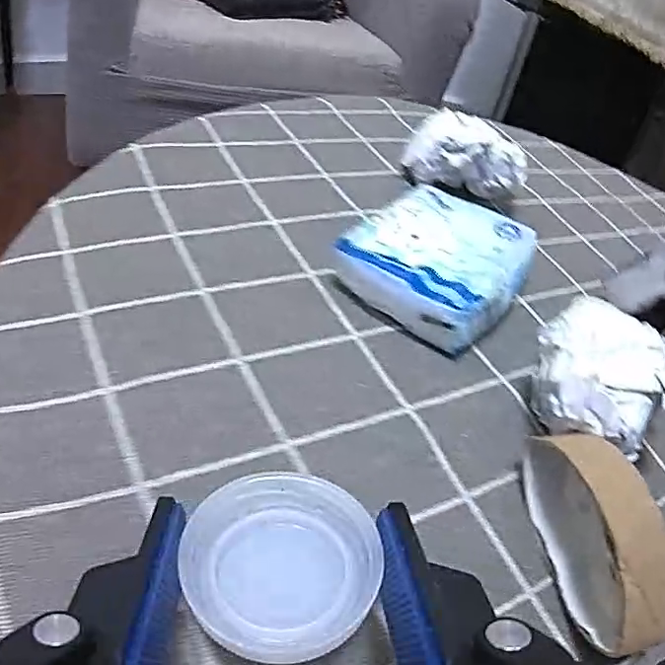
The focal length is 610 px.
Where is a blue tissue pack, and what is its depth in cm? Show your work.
Location: (434, 259)
Opposite edges: (371, 215), (509, 305)
Size in the image = √((509 - 371)² + (305 - 215)²) = 165 px
True size ≈ 6.0 cm
Distance = focal length · true size / size in the image = 610 · 6.0 / 165 = 22.2 cm
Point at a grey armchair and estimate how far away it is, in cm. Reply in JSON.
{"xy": [155, 59], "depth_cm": 88.4}
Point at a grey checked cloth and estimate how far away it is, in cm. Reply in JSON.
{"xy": [166, 335], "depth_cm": 18.1}
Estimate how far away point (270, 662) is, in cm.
11.0
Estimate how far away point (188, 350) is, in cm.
17.9
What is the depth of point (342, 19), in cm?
110.4
